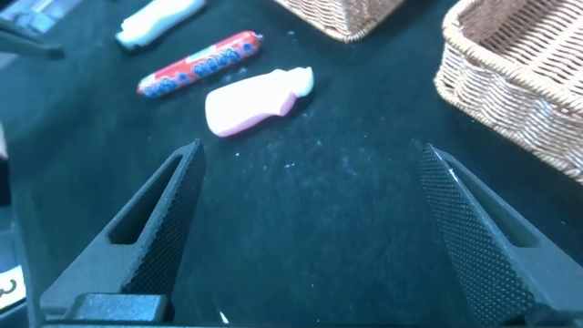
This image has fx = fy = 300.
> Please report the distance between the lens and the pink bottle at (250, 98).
about 0.306 m
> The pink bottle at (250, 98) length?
about 0.121 m
